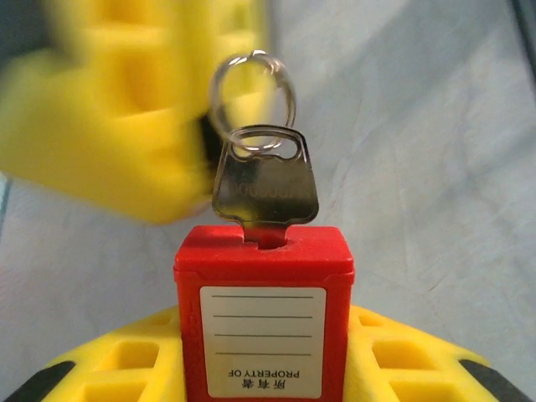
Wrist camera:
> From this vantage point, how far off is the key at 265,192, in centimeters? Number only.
7.3
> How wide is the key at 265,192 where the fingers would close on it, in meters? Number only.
0.023
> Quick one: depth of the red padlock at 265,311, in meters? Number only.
0.070
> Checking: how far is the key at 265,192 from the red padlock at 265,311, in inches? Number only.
1.0
